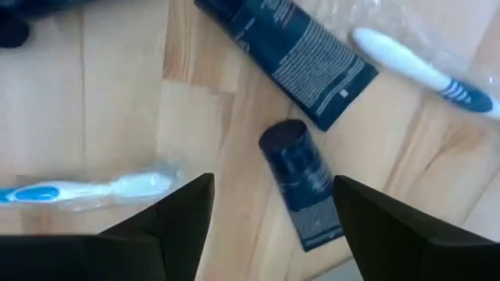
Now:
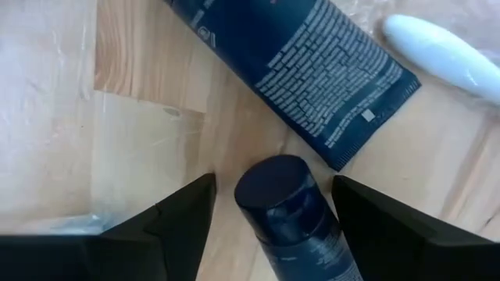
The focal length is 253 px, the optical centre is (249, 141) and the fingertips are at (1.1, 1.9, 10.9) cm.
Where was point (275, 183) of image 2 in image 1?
[283, 135]
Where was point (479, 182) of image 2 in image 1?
[420, 137]
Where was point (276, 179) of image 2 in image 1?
[284, 133]
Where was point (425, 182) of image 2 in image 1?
[384, 136]
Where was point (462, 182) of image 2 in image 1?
[410, 138]
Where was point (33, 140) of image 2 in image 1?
[120, 114]
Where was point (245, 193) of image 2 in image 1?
[265, 142]
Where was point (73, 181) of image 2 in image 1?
[144, 142]
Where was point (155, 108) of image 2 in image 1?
[202, 90]
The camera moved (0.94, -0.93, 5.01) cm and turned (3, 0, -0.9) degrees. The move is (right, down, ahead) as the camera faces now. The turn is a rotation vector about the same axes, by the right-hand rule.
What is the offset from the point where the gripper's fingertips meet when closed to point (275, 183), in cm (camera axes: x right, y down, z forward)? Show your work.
Same point in image 1: (283, 135)
Lens distortion: small
With the camera's turn undone = (283, 135) rotated by (-3, 0, 0.9) degrees = (283, 149)
Parallax in y = 149 - 183 = -34 px
Pixels from centre = 149 - 141 = 8 px
Depth = (focal length · move down - pixels from centre · move ahead) / parallax = (253 · (-0.93) - 8 · 5.01) / (-34) = (-235.29 - 40.08) / (-34) = -275.37 / (-34) = 8.1 cm
Right of the camera = (x - centre x) · depth / focal length = (275 - 249) · 8.1 / 253 = 0.8 cm
Down from the camera = (y - centre y) · depth / focal length = (183 - 141) · 8.1 / 253 = 1.3 cm
Offset = (right, down, depth) - fingertips = (0.8, 1.3, 8.1) - (1.1, 1.9, 10.9) = (-0.3, -0.6, -2.8) cm
Between the fingers? maybe
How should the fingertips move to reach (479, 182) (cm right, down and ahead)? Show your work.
Same point in image 1: (420, 137)
Lens distortion: small
With the camera's turn undone = (420, 137) rotated by (-3, 0, 0.9) degrees = (420, 153)
Parallax in x = 420 - 479 = -59 px
Pixels from centre = 420 - 249 = 171 px
Depth = (focal length · move right - pixels from centre · move ahead) / parallax = (253 · 0.94 - 171 · 5.01) / (-59) = (237.82 - 856.71) / (-59) = -618.89 / (-59) = 10.5 cm
Right of the camera = (x - centre x) · depth / focal length = (479 - 249) · 10.5 / 253 = 9.5 cm
Down from the camera = (y - centre y) · depth / focal length = (182 - 141) · 10.5 / 253 = 1.7 cm
Offset = (right, down, depth) - fingertips = (9.5, 1.7, 10.5) - (1.1, 1.9, 10.9) = (8.4, -0.2, -0.4) cm
Between the fingers? no
